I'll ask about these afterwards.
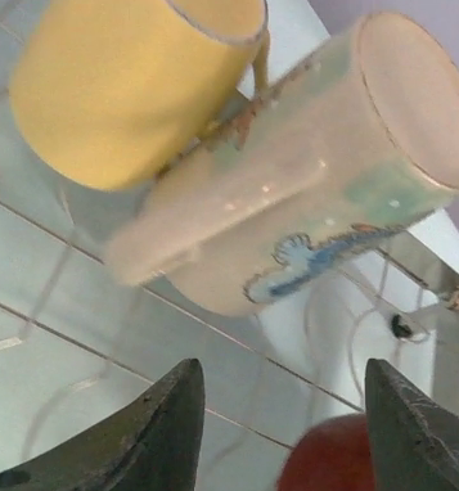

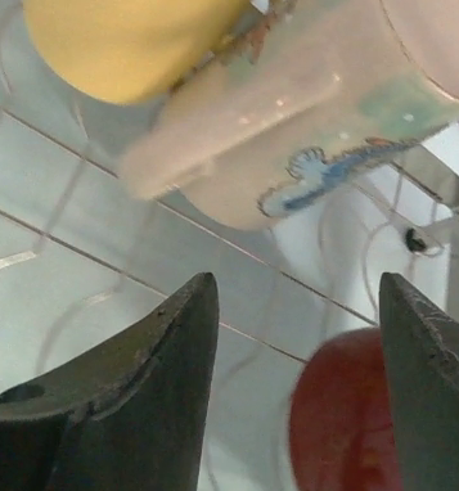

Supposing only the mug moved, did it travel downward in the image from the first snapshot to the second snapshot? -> no
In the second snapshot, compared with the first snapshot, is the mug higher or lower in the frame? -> higher
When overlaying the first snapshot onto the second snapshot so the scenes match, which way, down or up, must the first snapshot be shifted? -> up
